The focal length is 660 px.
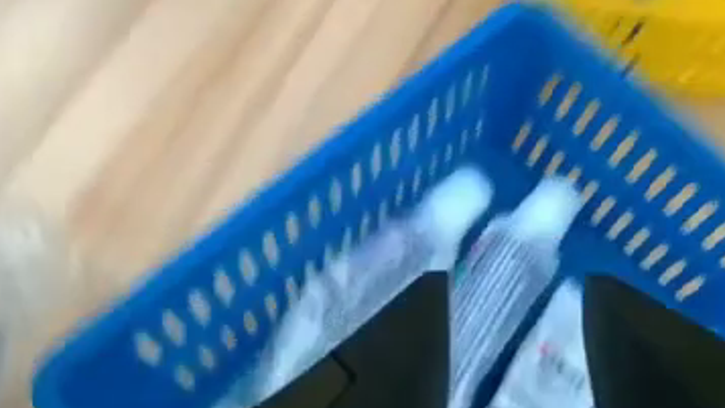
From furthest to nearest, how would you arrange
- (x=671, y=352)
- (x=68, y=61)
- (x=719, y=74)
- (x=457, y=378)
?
(x=68, y=61), (x=719, y=74), (x=457, y=378), (x=671, y=352)

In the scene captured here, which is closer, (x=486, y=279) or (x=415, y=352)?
(x=415, y=352)

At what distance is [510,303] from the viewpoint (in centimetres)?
18.2

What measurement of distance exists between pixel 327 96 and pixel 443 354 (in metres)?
0.151

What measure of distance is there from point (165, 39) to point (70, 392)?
14.0 centimetres

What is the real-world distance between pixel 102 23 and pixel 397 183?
12.6 cm

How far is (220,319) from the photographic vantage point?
17.0cm

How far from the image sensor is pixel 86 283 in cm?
20.6

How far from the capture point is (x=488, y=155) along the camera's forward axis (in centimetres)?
21.7

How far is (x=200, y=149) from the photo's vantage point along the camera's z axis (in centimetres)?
22.4

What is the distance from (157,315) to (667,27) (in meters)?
0.163

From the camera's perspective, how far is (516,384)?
0.175 meters

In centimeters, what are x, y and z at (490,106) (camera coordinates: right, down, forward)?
(4.0, -3.0, 20.0)

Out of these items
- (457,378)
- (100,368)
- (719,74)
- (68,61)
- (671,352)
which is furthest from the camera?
(68,61)

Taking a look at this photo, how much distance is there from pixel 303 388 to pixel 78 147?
179mm

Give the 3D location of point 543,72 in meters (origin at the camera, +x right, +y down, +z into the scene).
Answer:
(0.053, -0.038, 0.184)

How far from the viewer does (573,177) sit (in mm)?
200

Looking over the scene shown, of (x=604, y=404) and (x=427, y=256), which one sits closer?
(x=604, y=404)

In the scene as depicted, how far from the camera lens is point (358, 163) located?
16.9 cm

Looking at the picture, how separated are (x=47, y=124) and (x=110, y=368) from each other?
0.112 metres

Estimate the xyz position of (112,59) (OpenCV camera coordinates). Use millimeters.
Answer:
(-84, -49, 237)

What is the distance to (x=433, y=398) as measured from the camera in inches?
3.34
